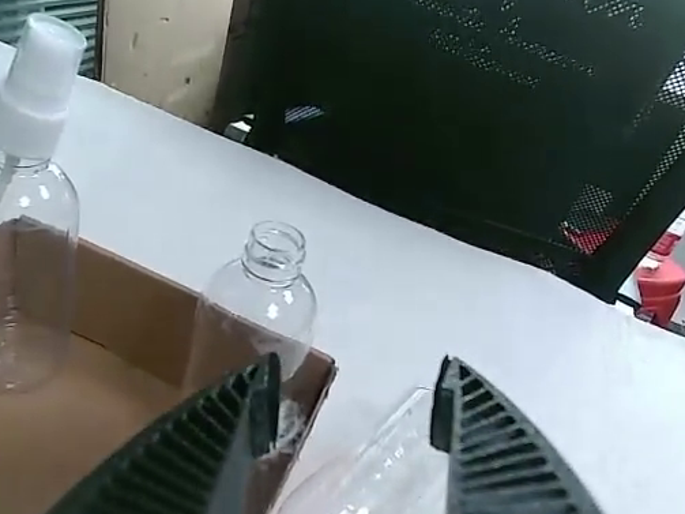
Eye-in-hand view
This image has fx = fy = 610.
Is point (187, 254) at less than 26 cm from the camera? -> No.
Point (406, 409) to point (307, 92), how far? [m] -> The distance is about 0.401 m.
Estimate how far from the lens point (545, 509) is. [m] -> Approximately 0.088 m.
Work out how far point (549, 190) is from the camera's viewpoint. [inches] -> Maybe 21.7 in.
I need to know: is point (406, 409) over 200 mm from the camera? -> Yes.
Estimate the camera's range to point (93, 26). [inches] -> 41.0 in.
